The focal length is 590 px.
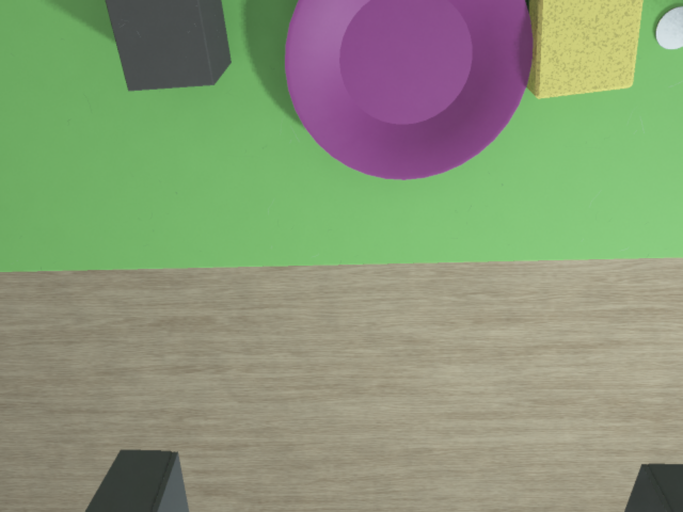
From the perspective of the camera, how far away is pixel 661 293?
1244 millimetres

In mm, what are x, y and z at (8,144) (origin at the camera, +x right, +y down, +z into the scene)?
(-230, -77, 405)

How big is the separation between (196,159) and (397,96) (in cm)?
14.4

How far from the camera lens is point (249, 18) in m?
0.36

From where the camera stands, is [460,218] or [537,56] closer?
[537,56]

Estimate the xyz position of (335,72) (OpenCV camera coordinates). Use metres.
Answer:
(-0.004, -0.116, 0.372)

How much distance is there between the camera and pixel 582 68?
347mm

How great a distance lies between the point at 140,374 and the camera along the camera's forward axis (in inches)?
54.21

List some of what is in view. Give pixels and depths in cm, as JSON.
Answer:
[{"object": "sponge", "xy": [583, 45], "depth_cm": 34.0}, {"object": "box", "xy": [170, 42], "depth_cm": 31.4}, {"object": "coin", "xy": [670, 29], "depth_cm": 36.0}, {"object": "plate", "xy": [407, 79], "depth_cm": 37.6}]

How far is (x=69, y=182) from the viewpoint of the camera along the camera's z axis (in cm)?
41.9

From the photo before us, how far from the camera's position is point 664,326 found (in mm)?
1288

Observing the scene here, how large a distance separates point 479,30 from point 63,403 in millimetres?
1401

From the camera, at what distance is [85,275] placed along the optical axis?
123.8 cm

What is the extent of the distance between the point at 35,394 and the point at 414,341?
0.91 metres

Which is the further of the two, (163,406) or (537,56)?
(163,406)

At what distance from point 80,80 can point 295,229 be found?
17.4 centimetres

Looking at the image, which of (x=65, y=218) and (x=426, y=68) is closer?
(x=426, y=68)

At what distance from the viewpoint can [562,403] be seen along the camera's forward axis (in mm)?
1408
